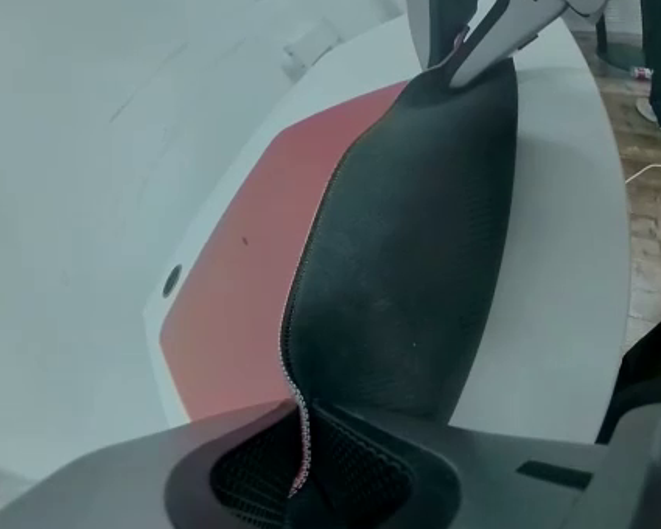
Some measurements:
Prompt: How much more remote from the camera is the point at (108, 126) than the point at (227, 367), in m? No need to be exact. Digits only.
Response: 0.23

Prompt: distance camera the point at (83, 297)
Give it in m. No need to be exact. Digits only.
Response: 0.39

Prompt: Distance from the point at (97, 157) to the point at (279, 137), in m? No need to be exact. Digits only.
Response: 0.47

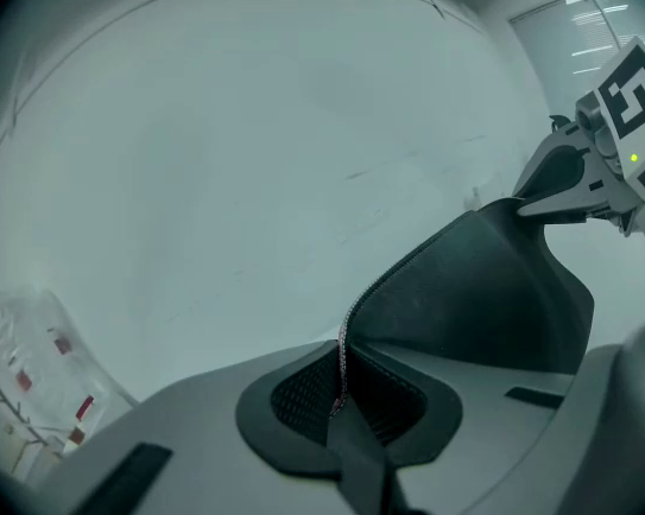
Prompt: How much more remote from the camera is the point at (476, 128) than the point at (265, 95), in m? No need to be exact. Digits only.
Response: 0.25

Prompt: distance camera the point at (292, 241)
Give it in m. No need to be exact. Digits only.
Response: 0.49

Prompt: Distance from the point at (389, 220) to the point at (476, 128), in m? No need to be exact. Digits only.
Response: 0.85

